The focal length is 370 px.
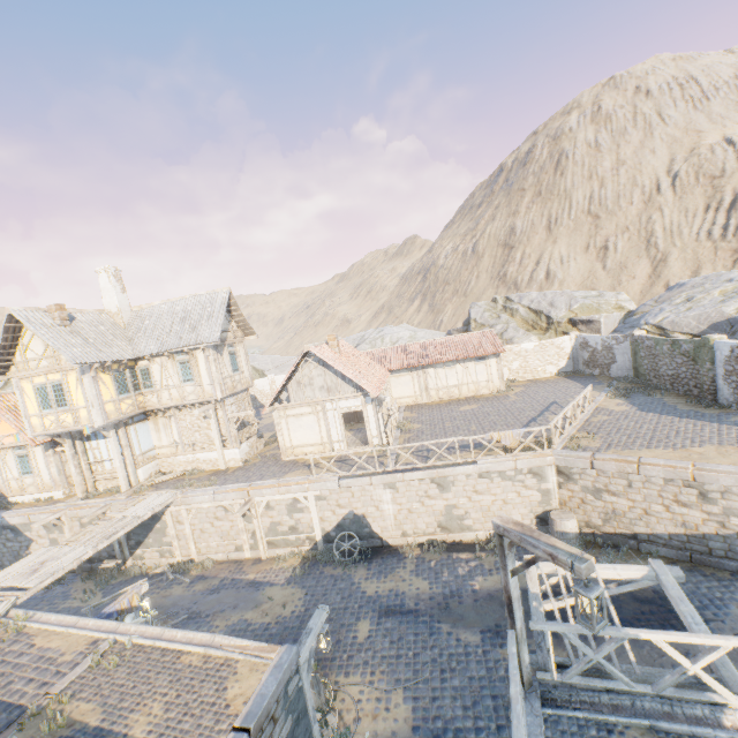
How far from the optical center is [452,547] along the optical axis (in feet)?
50.9

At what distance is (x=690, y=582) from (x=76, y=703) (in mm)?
16553

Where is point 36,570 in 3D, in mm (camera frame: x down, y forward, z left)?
(6812, 12492, 11262)

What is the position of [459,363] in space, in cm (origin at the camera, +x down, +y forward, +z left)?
(-39, 2747, -674)

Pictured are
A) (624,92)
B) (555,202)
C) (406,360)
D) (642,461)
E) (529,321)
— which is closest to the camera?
(642,461)

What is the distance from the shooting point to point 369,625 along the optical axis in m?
12.2

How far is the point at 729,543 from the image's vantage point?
11.7m

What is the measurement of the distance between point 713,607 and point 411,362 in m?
19.6

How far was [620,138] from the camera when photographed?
6316cm

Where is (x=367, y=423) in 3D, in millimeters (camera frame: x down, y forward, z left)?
(2890, 19469, 91)

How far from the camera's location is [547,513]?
15.3m

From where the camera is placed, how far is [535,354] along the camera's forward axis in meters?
29.7

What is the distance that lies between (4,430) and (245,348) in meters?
13.6

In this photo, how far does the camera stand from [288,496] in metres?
16.7

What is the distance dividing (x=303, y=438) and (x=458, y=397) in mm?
12922

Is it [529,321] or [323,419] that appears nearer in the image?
[323,419]

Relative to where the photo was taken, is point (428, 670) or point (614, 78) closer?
point (428, 670)

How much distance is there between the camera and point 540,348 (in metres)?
29.6

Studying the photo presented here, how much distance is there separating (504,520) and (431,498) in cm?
1060

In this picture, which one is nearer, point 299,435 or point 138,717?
point 138,717

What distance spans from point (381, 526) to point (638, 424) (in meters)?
12.3

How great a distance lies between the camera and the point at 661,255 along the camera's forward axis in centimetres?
4394

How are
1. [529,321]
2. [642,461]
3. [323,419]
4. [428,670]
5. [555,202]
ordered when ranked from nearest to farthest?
[428,670]
[642,461]
[323,419]
[529,321]
[555,202]
